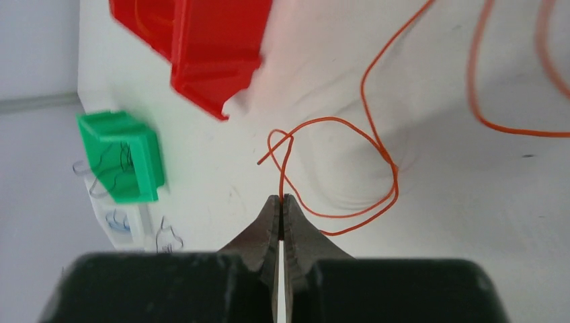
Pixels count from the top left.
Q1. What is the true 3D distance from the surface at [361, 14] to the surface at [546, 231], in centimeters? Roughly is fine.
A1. The distance is about 15 centimeters.

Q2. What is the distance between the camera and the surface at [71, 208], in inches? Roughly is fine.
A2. Looks like 31 inches.

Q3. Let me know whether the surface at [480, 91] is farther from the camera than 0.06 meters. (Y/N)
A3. Y.

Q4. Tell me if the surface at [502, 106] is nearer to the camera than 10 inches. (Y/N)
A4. Y.

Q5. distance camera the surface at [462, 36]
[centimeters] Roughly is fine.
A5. 14 centimeters from the camera.

